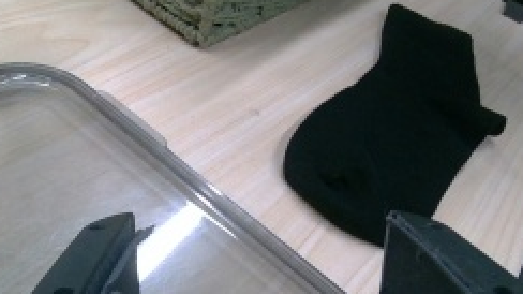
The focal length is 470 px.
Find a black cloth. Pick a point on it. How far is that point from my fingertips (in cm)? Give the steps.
Where the fingertips would meet: at (257, 247), depth ≈ 11.4 cm
Black cloth: at (382, 147), depth ≈ 24.8 cm
Forward = object depth - fingertip depth = 24.8 - 11.4 = 13.4 cm
Right of the fingertips ≈ 7.9 cm
Down from the fingertips ≈ -4.5 cm
Distance = sqrt(forward^2 + right^2 + down^2) = sqrt(13.4^2 + 7.9^2 + (-4.5)^2) = 16.2 cm
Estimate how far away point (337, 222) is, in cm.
20.9
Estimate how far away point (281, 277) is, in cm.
18.3
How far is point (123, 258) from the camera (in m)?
0.094
